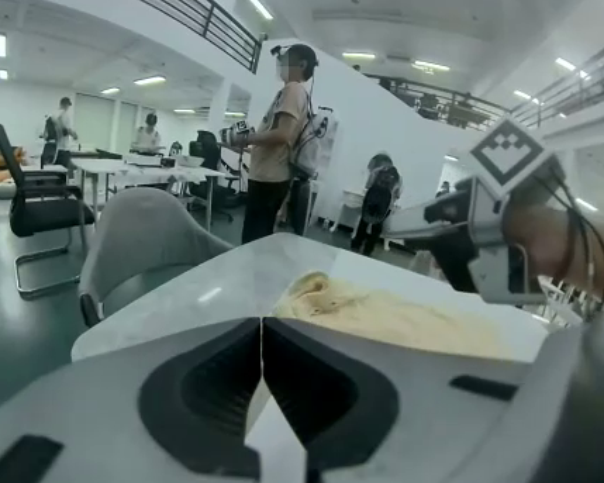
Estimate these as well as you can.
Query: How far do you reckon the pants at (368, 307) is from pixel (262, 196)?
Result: 40.0 inches
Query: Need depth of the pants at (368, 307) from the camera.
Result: 16.0 inches
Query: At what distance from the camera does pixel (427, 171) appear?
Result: 139.2 inches
